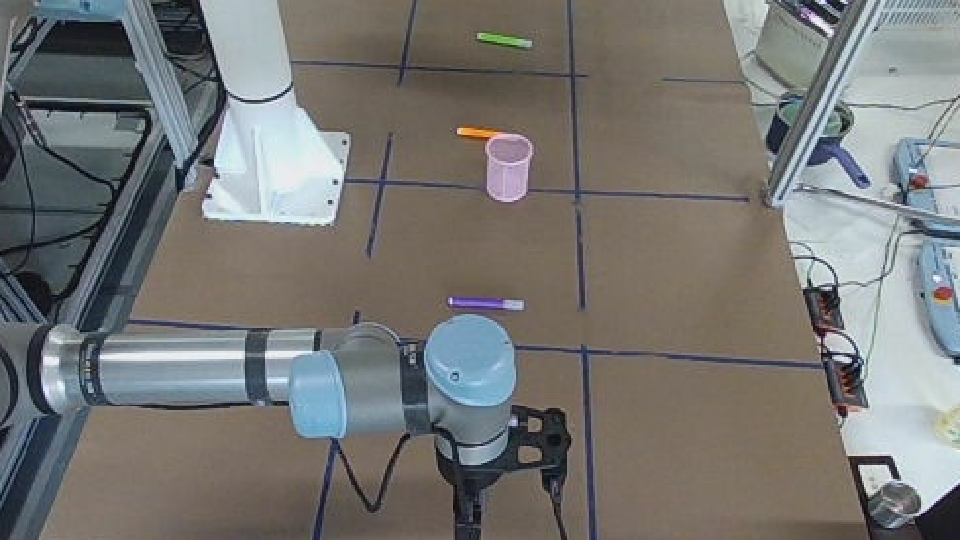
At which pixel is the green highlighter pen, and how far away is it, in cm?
(491, 38), 177.7 cm
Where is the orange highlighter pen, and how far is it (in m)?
(462, 130), 1.572 m
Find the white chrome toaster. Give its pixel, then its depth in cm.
(800, 22), 174.4 cm
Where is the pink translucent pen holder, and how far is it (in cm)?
(507, 163), 139.5 cm
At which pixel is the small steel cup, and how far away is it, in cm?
(894, 505), 109.0 cm
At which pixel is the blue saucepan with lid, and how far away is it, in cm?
(827, 146), 160.4 cm
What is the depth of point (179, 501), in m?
1.082
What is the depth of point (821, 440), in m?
1.143
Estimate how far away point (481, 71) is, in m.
1.712
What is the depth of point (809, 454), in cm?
112.6
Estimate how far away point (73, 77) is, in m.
3.203
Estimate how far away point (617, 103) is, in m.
1.642
